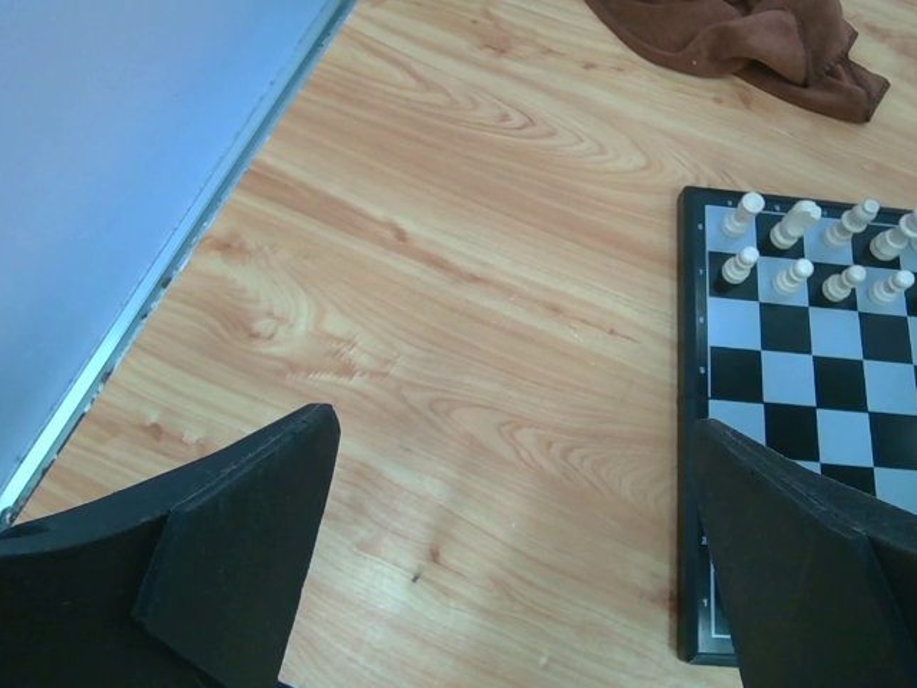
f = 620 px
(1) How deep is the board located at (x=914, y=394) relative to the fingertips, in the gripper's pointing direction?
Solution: That'd be 5.4 inches.
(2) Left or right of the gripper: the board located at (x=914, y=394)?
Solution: It's right for the board located at (x=914, y=394).
